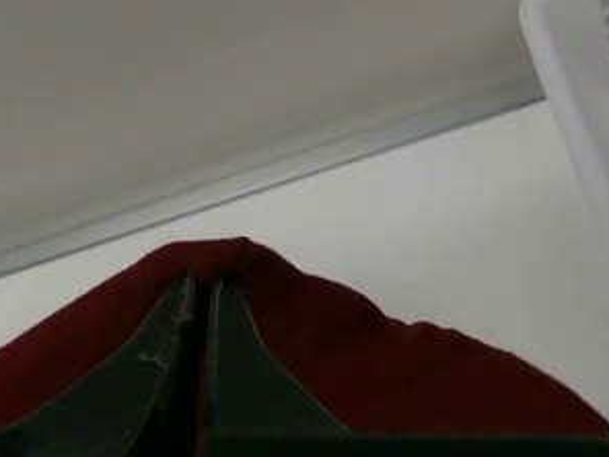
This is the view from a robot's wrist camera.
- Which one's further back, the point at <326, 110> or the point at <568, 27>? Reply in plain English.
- The more distant is the point at <326, 110>.
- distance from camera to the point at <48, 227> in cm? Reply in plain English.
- That's 73.5 cm.
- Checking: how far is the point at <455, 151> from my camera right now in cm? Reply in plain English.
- Its depth is about 61.4 cm.
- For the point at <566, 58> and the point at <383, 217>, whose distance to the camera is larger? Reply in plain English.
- The point at <383, 217>.
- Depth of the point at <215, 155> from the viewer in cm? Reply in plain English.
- Roughly 68.1 cm.
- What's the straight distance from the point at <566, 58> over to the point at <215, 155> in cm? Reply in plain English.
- Just about 29.8 cm.
